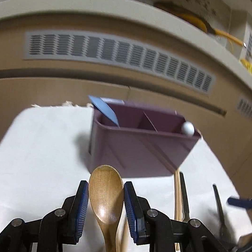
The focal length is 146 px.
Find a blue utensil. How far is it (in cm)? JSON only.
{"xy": [104, 109], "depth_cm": 20.2}
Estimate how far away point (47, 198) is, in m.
0.192
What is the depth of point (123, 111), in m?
0.244
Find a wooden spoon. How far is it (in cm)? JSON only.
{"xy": [106, 194], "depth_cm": 11.4}
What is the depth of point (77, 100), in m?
0.390
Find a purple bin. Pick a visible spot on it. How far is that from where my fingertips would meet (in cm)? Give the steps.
Where the fingertips would meet: pixel (104, 183), depth ≈ 13.1 cm
Purple bin: pixel (140, 149), depth ≈ 20.6 cm
Ahead = object depth - fingertip depth = 20.6 - 13.1 = 7.5 cm
Right of the fingertips ≈ 5.1 cm
Down from the fingertips ≈ -2.9 cm
Total distance = √(ahead² + right² + down²) = √(7.5² + 5.1² + (-2.9)²) = 9.5 cm
